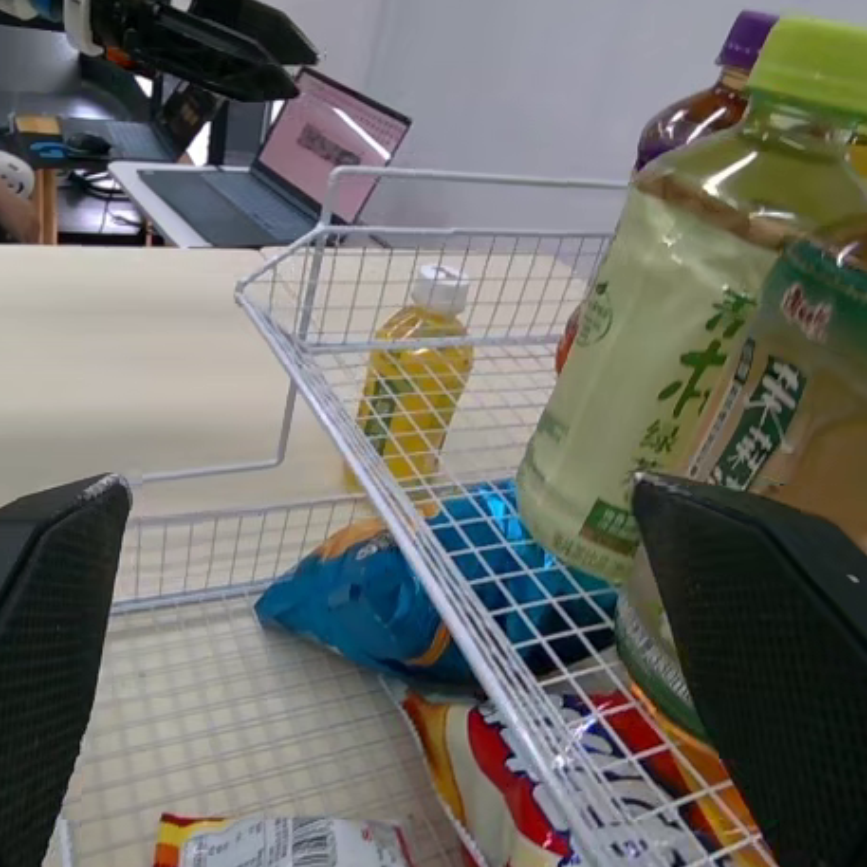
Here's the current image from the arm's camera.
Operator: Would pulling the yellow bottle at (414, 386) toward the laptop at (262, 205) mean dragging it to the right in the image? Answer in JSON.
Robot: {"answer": "no"}
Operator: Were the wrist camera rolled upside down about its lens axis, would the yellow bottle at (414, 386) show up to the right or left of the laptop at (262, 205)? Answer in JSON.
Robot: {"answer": "left"}
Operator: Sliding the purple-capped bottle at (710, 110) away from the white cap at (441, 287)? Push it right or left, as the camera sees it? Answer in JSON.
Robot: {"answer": "right"}
